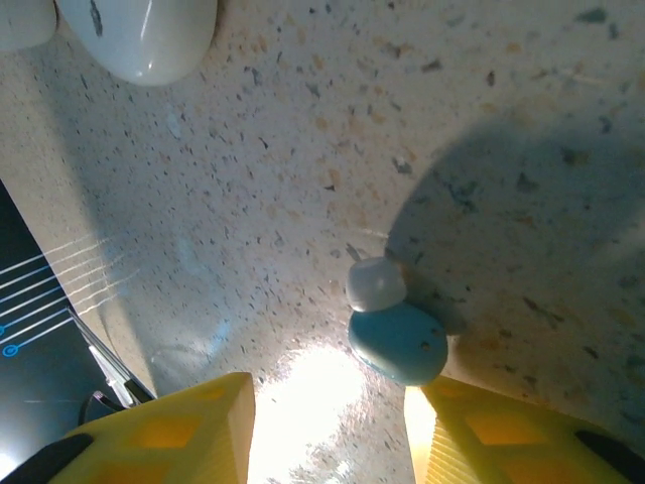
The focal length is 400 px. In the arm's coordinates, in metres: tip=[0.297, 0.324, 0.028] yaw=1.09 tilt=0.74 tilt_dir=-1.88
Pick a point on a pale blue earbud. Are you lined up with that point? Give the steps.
Pale blue earbud: pixel (400, 341)
Where the gripper would land if lowered vertically: (373, 351)
Gap right in the picture ≈ 0.013 m
Gap up in the picture ≈ 0.022 m
Picture right, in the arm's axes = (cos(yaw), sin(yaw)) = (cos(1.09), sin(1.09)) = (0.462, 0.887)
Picture up, in the arm's axes = (-sin(yaw), cos(yaw)) = (-0.887, 0.462)
Move = gap right * picture right + gap up * picture up = 0.013 * (0.462, 0.887) + 0.022 * (-0.887, 0.462) = (-0.014, 0.022) m
Target = tip + move = (0.297, 0.324) + (-0.014, 0.022) = (0.283, 0.346) m
Length of the move = sqrt((-0.014)^2 + 0.022^2) = 0.026 m
Lined up (within 0.02 m)? 0.026 >= 0.02, so no
